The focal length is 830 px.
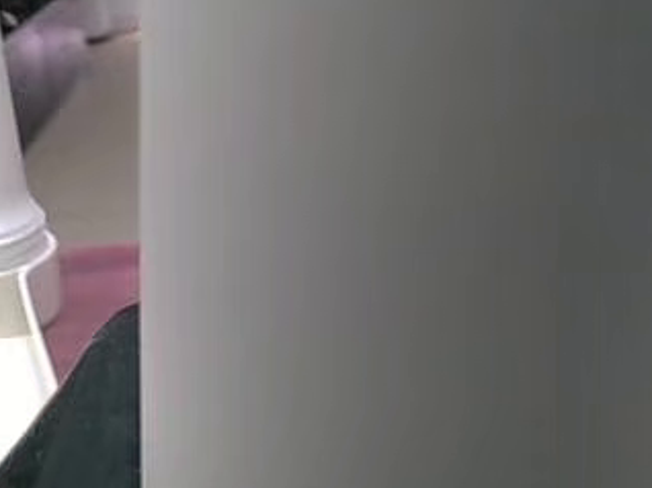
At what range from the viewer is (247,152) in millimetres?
54

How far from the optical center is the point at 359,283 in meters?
0.05

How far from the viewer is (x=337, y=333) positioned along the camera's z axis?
0.05 meters

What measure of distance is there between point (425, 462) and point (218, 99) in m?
0.03

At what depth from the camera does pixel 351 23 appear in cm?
5.0

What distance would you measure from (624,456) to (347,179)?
0.03m

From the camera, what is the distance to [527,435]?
0.06m

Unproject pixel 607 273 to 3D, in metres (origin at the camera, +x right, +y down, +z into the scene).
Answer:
(0.017, 0.002, 0.053)

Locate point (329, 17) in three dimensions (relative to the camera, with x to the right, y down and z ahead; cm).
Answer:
(0.0, -1.4, 5.0)

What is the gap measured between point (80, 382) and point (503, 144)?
44 millimetres

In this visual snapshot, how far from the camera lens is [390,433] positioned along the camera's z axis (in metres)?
0.06

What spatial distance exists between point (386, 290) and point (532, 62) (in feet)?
0.05

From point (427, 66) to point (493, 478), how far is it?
0.089 feet

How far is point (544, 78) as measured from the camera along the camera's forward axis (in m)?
0.05

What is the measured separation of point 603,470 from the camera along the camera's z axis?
0.06m

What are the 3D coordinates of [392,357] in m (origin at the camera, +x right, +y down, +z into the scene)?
(0.004, 0.007, 0.054)

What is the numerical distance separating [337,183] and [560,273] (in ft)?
0.05

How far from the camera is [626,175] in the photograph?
51 mm
